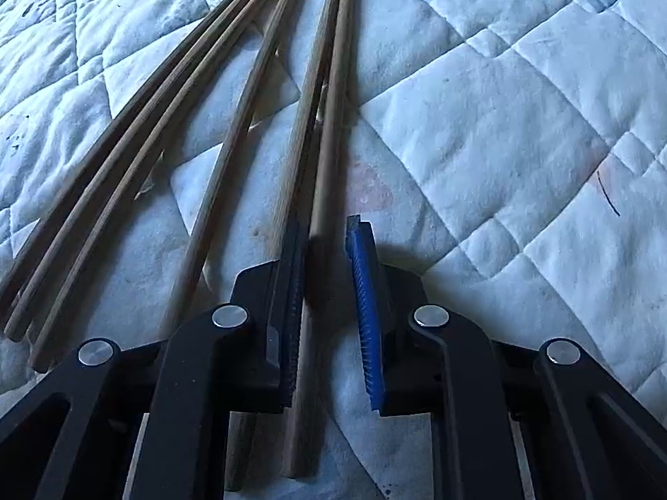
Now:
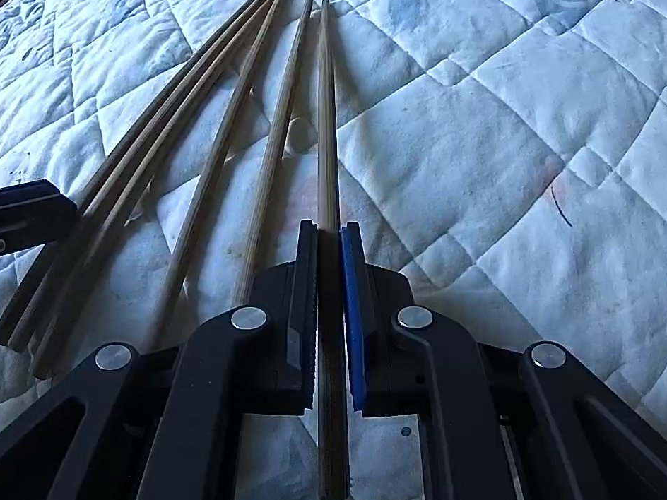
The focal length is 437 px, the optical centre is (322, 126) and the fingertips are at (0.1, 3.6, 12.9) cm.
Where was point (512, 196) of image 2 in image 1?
[560, 179]
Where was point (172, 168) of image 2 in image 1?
[189, 135]
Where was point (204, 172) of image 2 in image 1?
[226, 141]
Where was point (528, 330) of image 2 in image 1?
[575, 323]
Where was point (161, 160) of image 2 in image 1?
[176, 127]
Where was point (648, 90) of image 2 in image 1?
out of view
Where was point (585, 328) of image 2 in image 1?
[630, 323]
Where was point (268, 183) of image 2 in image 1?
[297, 156]
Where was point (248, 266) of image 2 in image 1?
[274, 250]
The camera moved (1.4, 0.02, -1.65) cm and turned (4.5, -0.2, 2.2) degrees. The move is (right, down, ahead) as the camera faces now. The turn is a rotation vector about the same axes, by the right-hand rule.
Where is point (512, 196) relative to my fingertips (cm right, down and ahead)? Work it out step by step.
Same point in image 1: (560, 179)
Lens distortion: too large to triangulate
Depth by eye ≈ 15.2 cm
Right of the camera ≈ 7.2 cm
Down from the camera ≈ 2.6 cm
From the fingertips = (right, down, depth) - fingertips = (7.2, 2.6, 15.2) - (0.1, 3.6, 12.9) = (7.1, -1.0, 2.3) cm
Would the fingertips close on that exact spot? no
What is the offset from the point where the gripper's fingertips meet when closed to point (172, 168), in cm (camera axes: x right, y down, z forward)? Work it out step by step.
Same point in image 1: (189, 135)
Lens distortion: too large to triangulate
Depth by eye ≈ 18.1 cm
Right of the camera ≈ -6.5 cm
Down from the camera ≈ 1.8 cm
From the fingertips = (right, down, depth) - fingertips = (-6.5, 1.8, 18.1) - (0.1, 3.6, 12.9) = (-6.6, -1.8, 5.2) cm
Would the fingertips close on that exact spot? no
